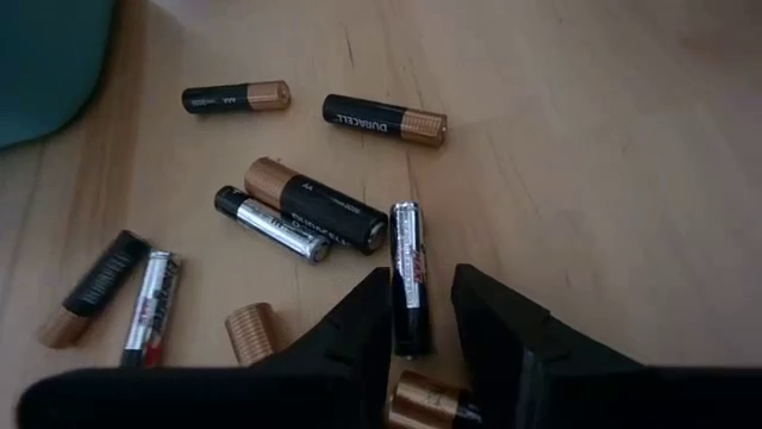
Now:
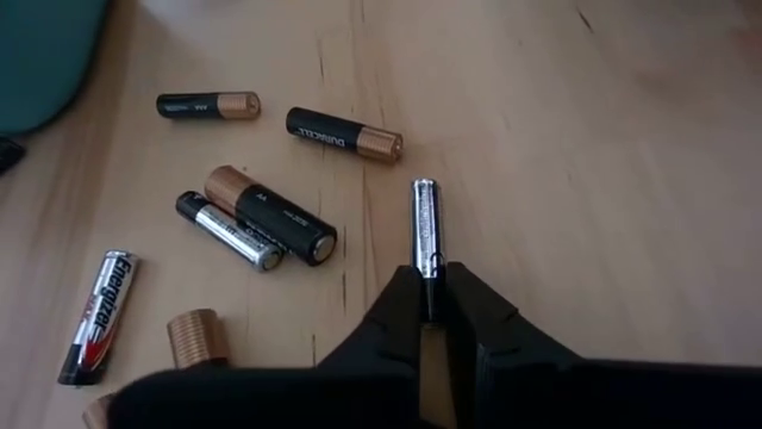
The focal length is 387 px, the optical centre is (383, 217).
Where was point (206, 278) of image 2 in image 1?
[254, 273]
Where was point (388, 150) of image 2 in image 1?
[435, 132]
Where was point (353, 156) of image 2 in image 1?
[394, 141]
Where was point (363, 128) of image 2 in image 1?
[406, 111]
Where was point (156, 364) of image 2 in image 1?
[212, 362]
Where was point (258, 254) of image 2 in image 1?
[309, 246]
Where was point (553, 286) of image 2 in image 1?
[615, 258]
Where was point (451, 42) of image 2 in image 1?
[483, 19]
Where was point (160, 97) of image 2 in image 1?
[185, 91]
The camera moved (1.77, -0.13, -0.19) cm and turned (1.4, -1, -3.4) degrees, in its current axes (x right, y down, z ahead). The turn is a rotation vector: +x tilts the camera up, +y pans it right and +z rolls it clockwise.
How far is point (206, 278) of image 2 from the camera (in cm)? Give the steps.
In image 1: (254, 273)
Lens distortion: small
Without the rotation = (254, 273) rotated by (-1.4, 1, 3.4) degrees = (258, 275)
Shift in x = 258 − 206 = 52 px
Pixels from centre = 258 − 383 = -125 px
Depth = (focal length × move right − pixels from centre × move ahead) ÷ shift = (387 × 1.77 − (-125) × (-0.19)) ÷ 52 = (684.99 − 23.75) ÷ 52 = 661.24 ÷ 52 = 12.7 cm
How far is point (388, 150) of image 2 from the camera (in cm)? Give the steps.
In image 1: (435, 132)
Lens distortion: small
Without the rotation = (435, 132) rotated by (-1.4, 1, 3.4) degrees = (446, 145)
Shift in x = 446 − 388 = 58 px
Pixels from centre = 446 − 383 = 63 px
Depth = (focal length × move right − pixels from centre × move ahead) ÷ shift = (387 × 1.77 − 63 × (-0.19)) ÷ 58 = (684.99 − (-11.97)) ÷ 58 = 696.96 ÷ 58 = 12.0 cm
